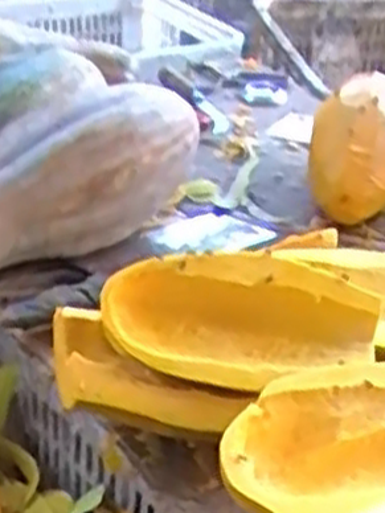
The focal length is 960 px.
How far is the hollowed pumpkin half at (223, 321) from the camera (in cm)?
67.3
